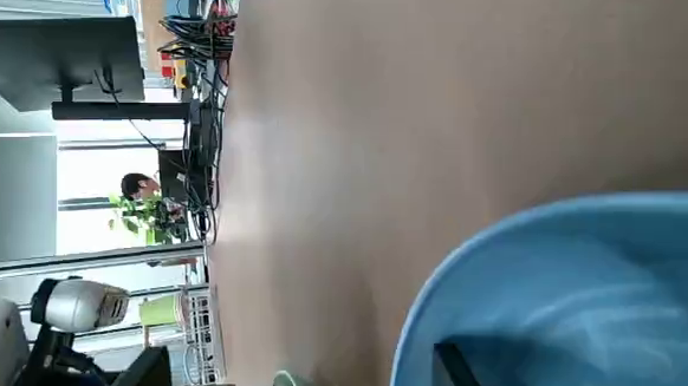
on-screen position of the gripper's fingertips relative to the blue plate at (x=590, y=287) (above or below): below
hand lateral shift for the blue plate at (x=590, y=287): 7.0 centimetres to the right
